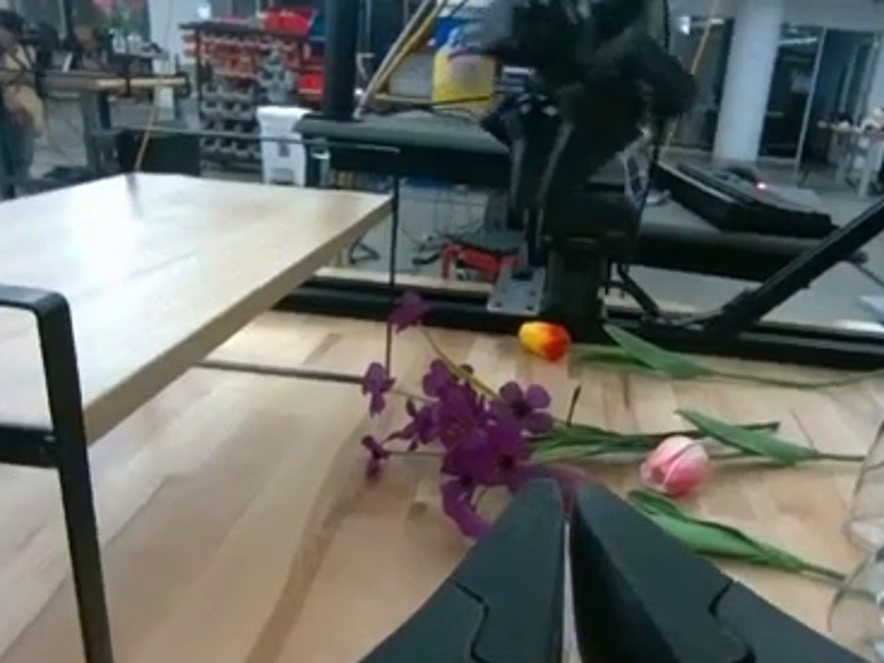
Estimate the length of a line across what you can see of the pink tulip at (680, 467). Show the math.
Real size ≈ 3.5 cm
Opposite edges: (651, 452), (702, 478)
Apparent size = √((702 - 651)² + (478 - 452)²) = 57 px
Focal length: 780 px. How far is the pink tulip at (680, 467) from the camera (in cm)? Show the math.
Depth = focal length × real size / apparent size = 780 × 3.5 / 57 = 47.9 cm
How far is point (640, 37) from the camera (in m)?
0.480
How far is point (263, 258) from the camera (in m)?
0.378
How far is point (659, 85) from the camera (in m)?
0.490
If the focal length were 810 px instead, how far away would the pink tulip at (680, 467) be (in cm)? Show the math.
Depth = focal length × real size / apparent size = 810 × 3.5 / 57 = 49.7 cm
